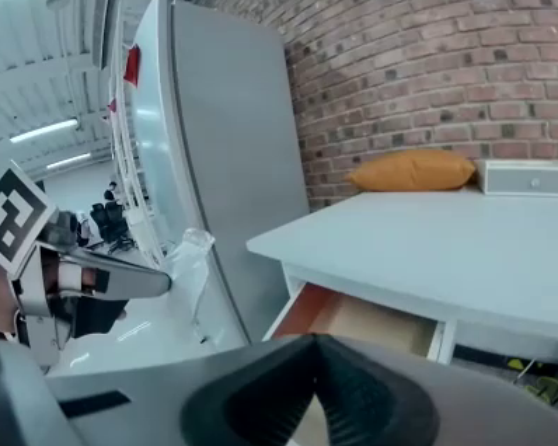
- From where the camera stands, is the spot at (459, 314) or the spot at (480, 289) closer?
- The spot at (480, 289).
- Please report the distance between the lens and the spot at (492, 284).
- 12.9cm.
- Give the 3D distance separating the spot at (480, 289) and the spot at (254, 264).
- 71.1cm.
